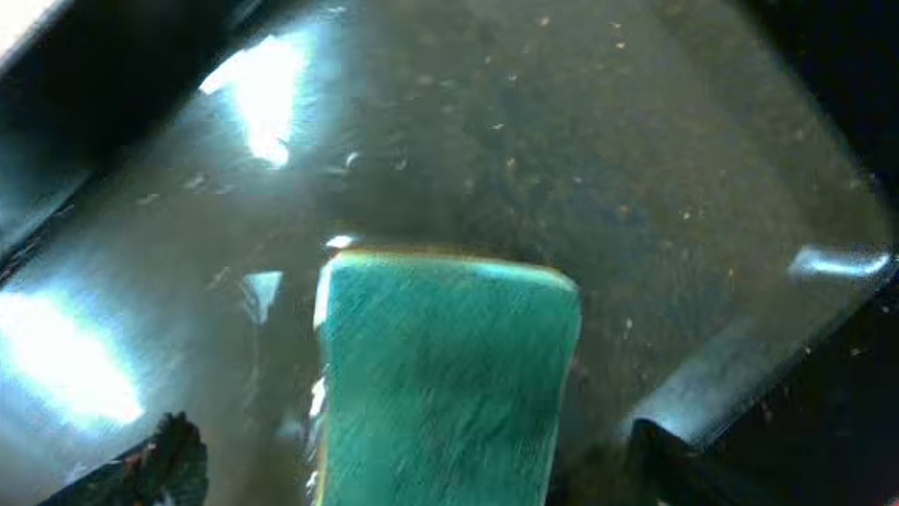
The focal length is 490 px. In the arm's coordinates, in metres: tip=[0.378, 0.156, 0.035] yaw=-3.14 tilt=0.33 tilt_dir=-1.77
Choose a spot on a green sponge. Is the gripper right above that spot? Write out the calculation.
Green sponge: at (444, 396)
Spot straight below the gripper: (407, 423)
Error right in the image ≈ 0.008 m
Error up in the image ≈ 0.006 m
Image right, in the arm's axes = (cos(yaw), sin(yaw)) = (cos(-3.14), sin(-3.14)) = (-1.000, -0.002)
Image up, in the arm's axes = (-sin(yaw), cos(yaw)) = (0.002, -1.000)
Move = error right × image right + error up × image up = 0.008 × (-1.000, -0.002) + 0.006 × (0.002, -1.000) = (-0.008, -0.006) m
New position = tip + move = (0.378, 0.156) + (-0.008, -0.006) = (0.370, 0.150) m
Length of the move = √((-0.008)² + (-0.006)²) = 0.010 m
Lined up (within 0.02 m)? 0.010 < 0.02, so yes
